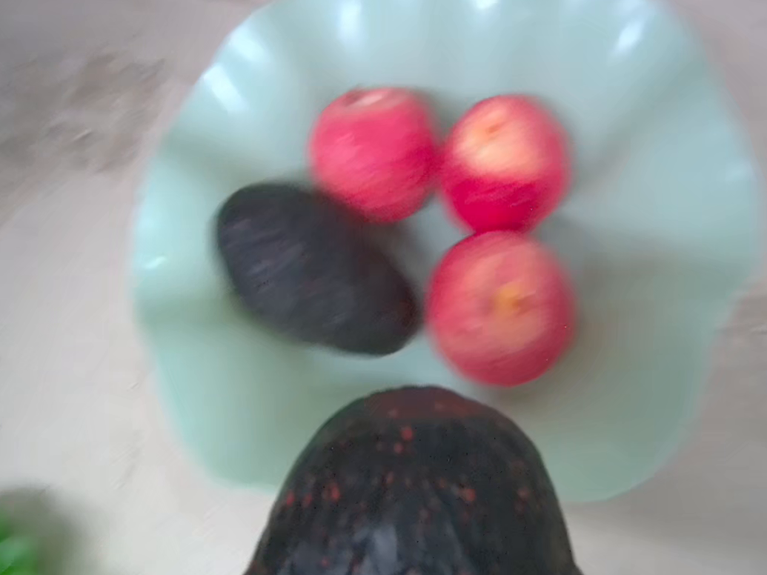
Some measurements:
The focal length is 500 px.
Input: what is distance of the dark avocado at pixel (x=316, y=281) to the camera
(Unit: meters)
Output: 0.188 m
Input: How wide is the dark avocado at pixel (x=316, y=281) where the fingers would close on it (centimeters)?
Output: 5.2 cm
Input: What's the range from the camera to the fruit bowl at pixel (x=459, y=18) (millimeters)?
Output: 221 mm
